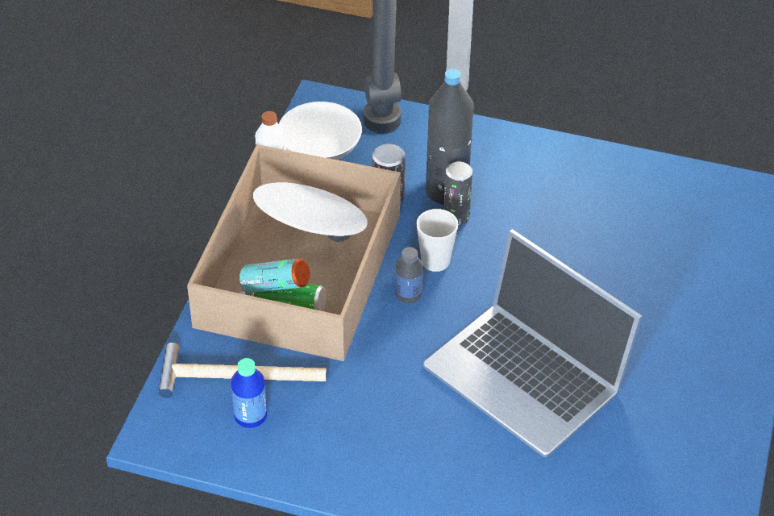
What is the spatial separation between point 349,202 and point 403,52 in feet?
4.96

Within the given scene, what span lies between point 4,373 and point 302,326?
1133 mm

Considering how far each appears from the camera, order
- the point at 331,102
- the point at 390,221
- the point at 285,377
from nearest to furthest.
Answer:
the point at 285,377 < the point at 390,221 < the point at 331,102

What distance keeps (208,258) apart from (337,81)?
1590mm

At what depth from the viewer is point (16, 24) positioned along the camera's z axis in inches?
184.16

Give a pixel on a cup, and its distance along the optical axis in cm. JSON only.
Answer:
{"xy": [436, 238], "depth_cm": 305.4}

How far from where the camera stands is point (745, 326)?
304.6 centimetres

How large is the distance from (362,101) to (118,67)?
129.6cm

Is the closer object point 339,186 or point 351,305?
point 351,305

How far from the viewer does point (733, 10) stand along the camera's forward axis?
15.600 feet

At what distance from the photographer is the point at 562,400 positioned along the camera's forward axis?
2.90 m

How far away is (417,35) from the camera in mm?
4658

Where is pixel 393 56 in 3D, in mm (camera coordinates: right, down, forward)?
(14, -416, 3289)

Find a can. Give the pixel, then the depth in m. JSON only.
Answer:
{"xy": [274, 276], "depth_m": 2.932}

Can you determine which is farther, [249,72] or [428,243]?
[249,72]

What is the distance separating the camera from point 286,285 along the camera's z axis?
2.93 metres

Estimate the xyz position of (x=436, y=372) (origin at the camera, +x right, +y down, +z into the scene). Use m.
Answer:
(0.092, 0.212, 2.946)

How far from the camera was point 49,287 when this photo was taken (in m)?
3.96

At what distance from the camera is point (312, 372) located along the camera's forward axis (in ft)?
9.61
